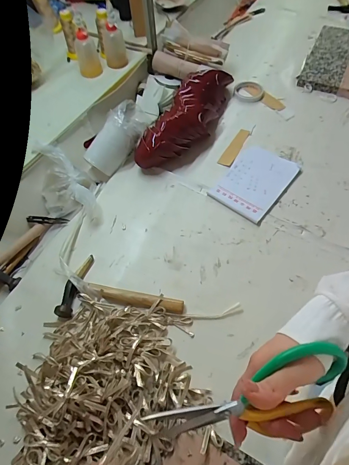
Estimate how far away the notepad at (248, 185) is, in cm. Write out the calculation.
Opposite edges: (275, 154), (231, 209)
Actual size ~ 17.8 cm
Size in pixels = sqrt((275 - 231)**2 + (209 - 154)**2) = 70 px
Focal length ~ 310 px
Distance = focal length * actual size / size in pixels = 310 * 17.8 / 70 = 78.8 cm
